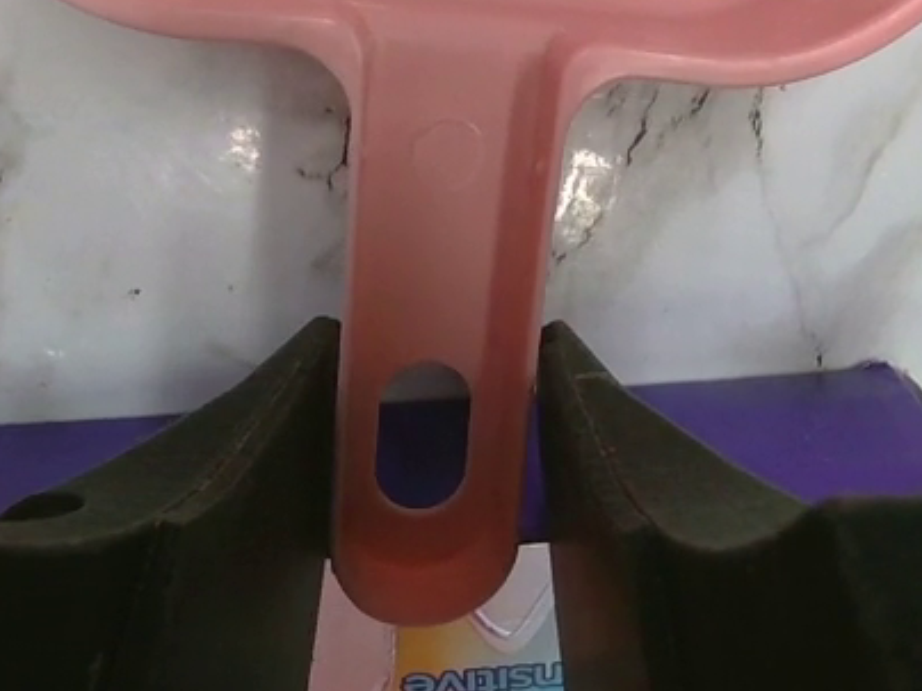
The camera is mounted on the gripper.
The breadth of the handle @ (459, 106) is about 2.5 cm.
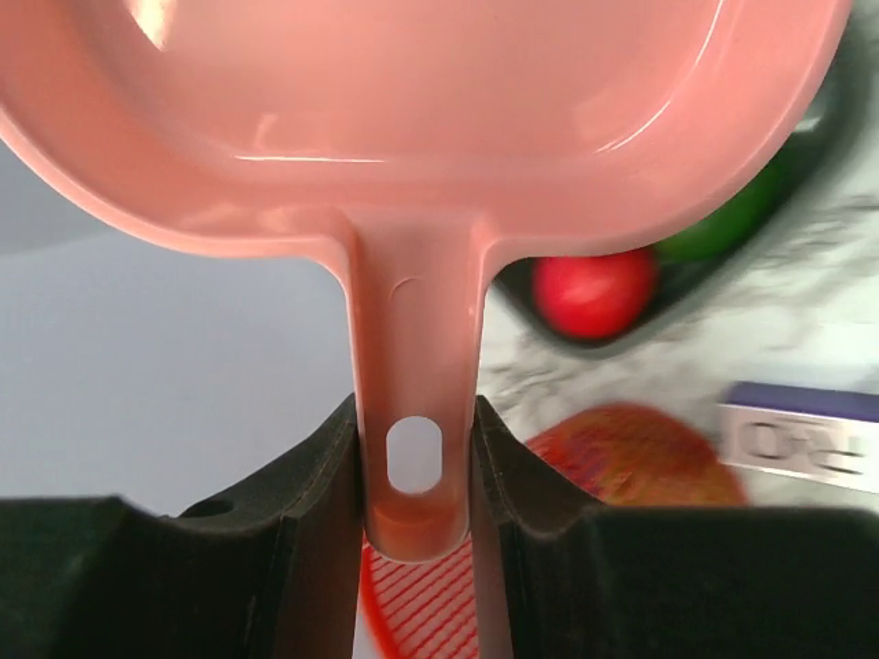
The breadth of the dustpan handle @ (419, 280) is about 2.4 cm.
